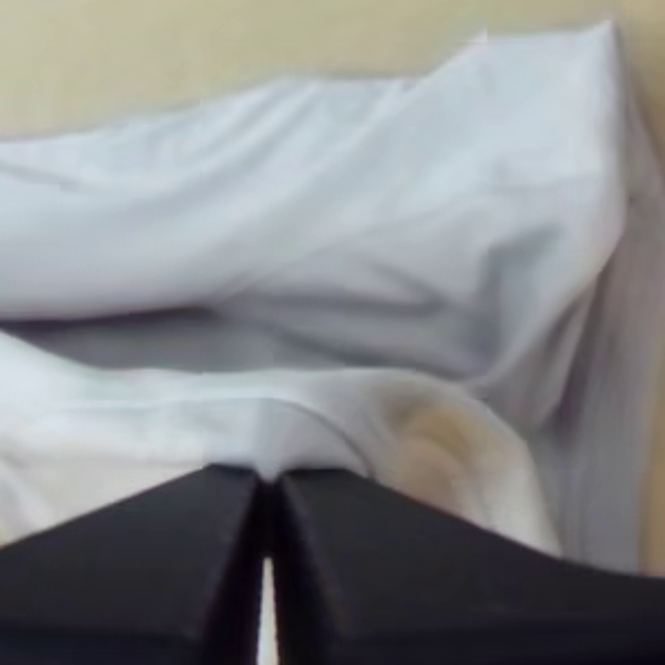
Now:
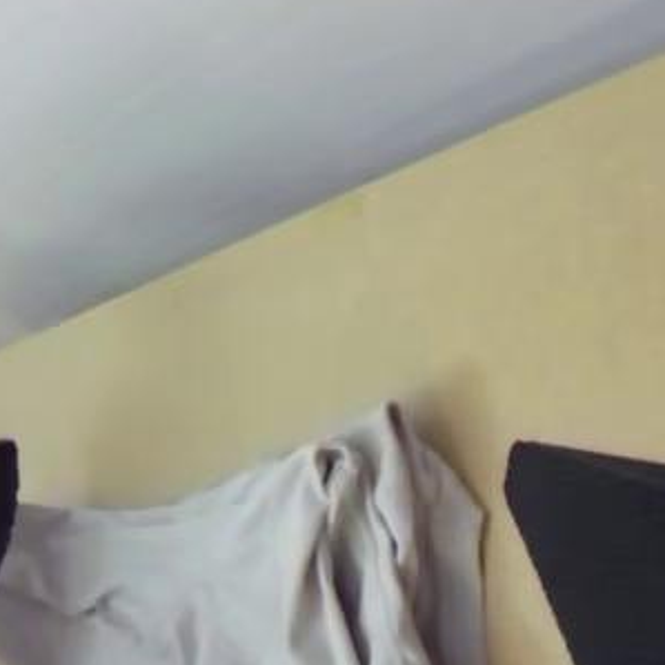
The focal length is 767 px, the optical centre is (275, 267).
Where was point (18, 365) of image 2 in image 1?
out of view
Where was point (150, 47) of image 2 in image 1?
out of view
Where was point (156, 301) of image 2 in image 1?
out of view
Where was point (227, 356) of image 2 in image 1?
out of view
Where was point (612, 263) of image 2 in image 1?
out of view
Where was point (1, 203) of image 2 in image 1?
out of view
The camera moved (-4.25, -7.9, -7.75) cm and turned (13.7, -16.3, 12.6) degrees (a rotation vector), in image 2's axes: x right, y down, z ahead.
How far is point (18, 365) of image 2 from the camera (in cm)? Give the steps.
Match in image 1: out of view, so can't triangulate
Depth by eye ≈ 83.6 cm
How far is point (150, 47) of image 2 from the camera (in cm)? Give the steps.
Match in image 1: out of view, so can't triangulate
Depth by eye ≈ 51.9 cm
